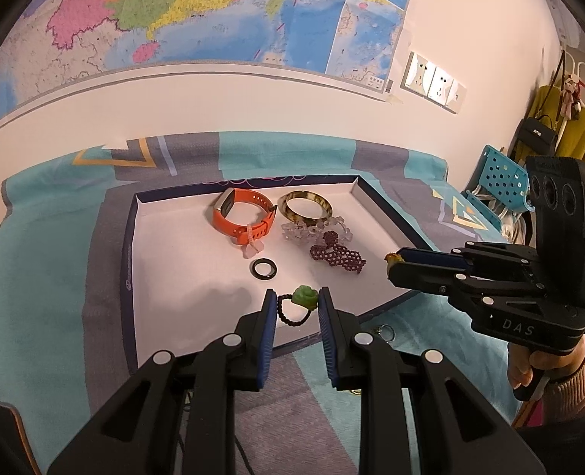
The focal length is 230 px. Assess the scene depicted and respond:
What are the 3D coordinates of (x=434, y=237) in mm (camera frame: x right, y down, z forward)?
(214, 0, 306)

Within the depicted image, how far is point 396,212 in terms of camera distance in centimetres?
27.6

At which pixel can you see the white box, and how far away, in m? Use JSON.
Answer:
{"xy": [172, 234], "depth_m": 0.210}

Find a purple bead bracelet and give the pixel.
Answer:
[338, 257]

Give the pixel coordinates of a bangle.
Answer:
(307, 207)

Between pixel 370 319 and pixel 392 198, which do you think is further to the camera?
pixel 392 198

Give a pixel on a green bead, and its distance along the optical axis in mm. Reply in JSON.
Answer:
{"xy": [305, 297], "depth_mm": 125}

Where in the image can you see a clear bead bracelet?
(317,230)

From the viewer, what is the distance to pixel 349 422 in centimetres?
12.3

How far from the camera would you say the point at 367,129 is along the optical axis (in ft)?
1.363

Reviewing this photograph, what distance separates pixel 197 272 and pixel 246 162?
0.219 metres

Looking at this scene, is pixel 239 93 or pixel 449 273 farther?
pixel 239 93

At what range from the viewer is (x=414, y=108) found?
1.355ft

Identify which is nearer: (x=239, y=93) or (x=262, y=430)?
(x=262, y=430)

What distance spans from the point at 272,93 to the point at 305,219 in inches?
8.31

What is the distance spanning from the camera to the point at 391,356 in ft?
0.220

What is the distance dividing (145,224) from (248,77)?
0.246 metres

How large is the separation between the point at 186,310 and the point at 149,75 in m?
0.302

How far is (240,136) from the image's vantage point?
0.326 meters

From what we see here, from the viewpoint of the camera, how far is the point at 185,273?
0.185m

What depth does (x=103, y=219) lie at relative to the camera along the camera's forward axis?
20.0cm

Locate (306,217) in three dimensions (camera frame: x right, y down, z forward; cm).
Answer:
(1.5, -2.2, 25.8)

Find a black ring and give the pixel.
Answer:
[263, 269]
